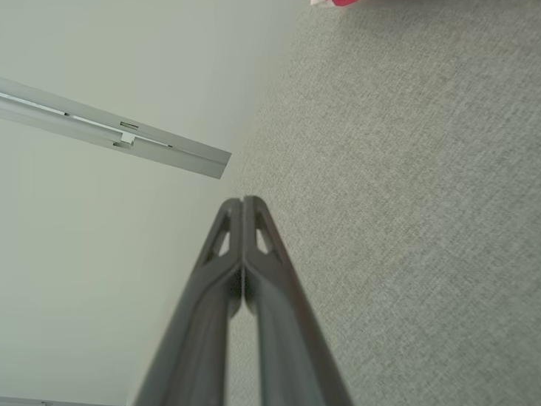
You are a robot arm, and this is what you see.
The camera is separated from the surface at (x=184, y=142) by 77 cm.
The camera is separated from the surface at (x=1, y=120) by 64 cm.
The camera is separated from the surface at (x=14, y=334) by 98 cm.
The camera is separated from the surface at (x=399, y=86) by 21 cm.
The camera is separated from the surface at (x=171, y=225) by 88 cm.
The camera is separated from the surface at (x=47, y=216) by 78 cm.
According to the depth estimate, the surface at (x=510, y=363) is 14 cm from the camera.
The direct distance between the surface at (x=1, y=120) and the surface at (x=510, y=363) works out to 82 cm.
